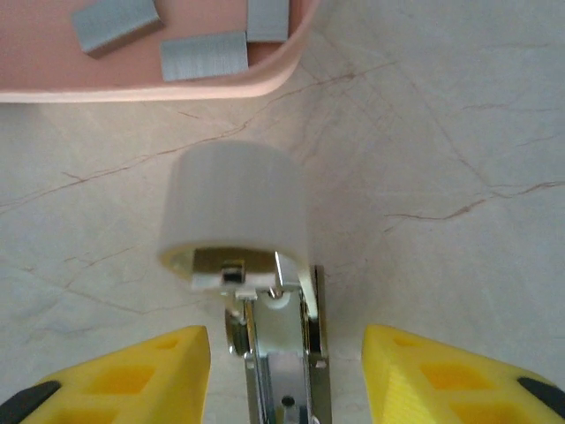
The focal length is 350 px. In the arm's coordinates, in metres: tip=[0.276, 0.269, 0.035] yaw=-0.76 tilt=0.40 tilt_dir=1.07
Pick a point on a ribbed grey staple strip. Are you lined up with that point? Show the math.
Ribbed grey staple strip: pixel (214, 55)
Going straight down, the gripper lands at: (286, 331)
Offset right in the picture ~ -0.021 m
Offset up in the picture ~ 0.081 m
Picture right, in the arm's axes = (cos(yaw), sin(yaw)) = (cos(-0.76), sin(-0.76)) = (0.725, -0.689)
Picture up, in the arm's axes = (-sin(yaw), cos(yaw)) = (0.689, 0.725)
Move = offset right * picture right + offset up * picture up = -0.021 * (0.725, -0.689) + 0.081 * (0.689, 0.725) = (0.041, 0.073) m
New position = tip + move = (0.276, 0.269) + (0.041, 0.073) = (0.317, 0.342) m
Distance to move = sqrt(0.041**2 + 0.073**2) = 0.084 m
Lined up (within 0.02 m)? 0.084 >= 0.02, so no
